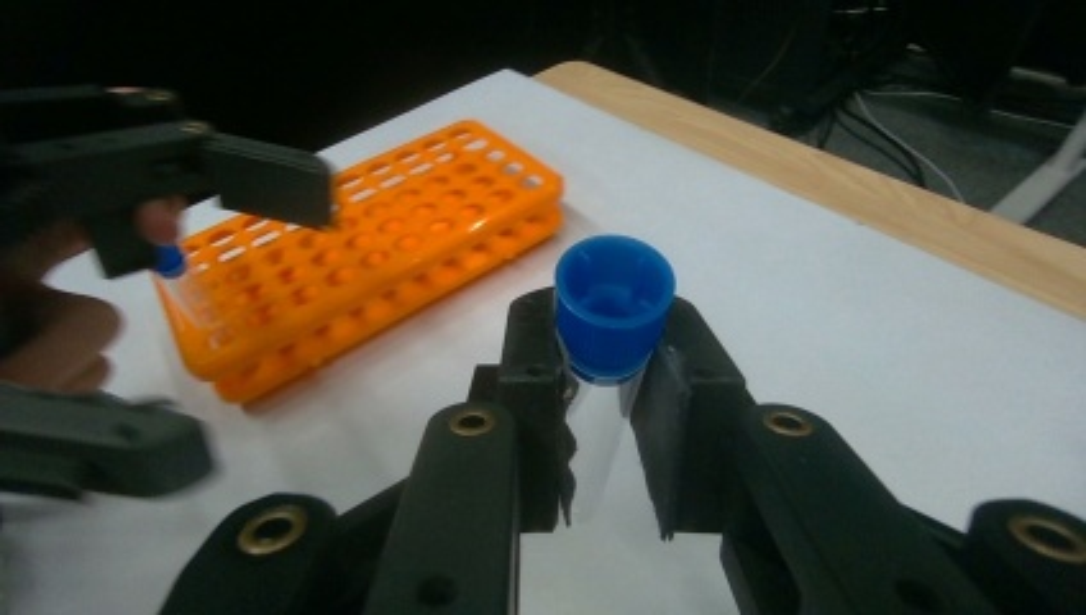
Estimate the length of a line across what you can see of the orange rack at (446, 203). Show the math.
Actual span ~ 23.7 cm
Edges: (179, 340), (536, 161)
Span in the image = sqrt((536 - 179)**2 + (340 - 161)**2) = 399 px
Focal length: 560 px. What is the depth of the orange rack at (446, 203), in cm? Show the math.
Depth = focal length * actual span / span in the image = 560 * 23.7 / 399 = 33.3 cm
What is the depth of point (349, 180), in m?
0.392
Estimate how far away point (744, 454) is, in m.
0.068
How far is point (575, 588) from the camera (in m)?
0.234
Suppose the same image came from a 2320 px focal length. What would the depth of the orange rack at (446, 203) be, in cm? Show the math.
Depth = focal length * actual span / span in the image = 2320 * 23.7 / 399 = 137.8 cm
